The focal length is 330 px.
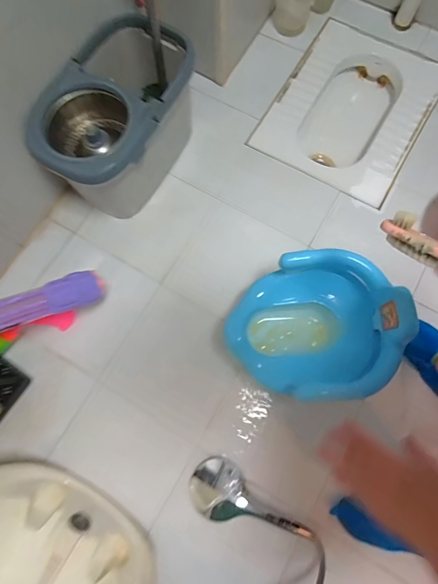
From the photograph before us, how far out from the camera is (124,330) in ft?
2.861

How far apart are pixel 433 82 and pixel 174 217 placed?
89.1 centimetres

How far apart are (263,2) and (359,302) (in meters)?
0.933

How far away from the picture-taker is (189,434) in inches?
31.06

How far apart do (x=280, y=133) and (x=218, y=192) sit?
0.281 metres

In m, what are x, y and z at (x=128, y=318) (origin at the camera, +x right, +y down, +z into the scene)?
(-0.241, 0.070, 0.878)

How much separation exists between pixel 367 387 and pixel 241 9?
3.657 feet

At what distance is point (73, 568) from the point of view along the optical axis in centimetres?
64.4

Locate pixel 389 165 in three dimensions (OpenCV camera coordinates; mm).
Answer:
(506, -376, 973)

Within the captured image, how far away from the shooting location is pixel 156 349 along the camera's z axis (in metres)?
0.861

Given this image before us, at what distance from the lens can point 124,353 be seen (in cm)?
85.8

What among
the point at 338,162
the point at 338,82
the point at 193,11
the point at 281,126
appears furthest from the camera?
the point at 338,162

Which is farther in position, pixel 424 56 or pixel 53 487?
pixel 424 56

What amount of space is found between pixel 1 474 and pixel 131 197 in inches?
28.48

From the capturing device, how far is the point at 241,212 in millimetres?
930

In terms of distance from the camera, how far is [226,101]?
1.033m

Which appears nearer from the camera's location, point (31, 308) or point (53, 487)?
point (31, 308)

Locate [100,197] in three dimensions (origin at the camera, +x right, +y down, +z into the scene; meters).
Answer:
(-0.333, -0.264, 0.923)

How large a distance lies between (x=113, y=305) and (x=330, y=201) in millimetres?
670

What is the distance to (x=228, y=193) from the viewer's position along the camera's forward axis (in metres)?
0.942

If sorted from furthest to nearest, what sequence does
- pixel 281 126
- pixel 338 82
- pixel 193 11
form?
pixel 338 82 > pixel 281 126 > pixel 193 11

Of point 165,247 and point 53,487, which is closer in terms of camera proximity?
point 53,487

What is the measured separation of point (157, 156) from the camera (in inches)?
36.90
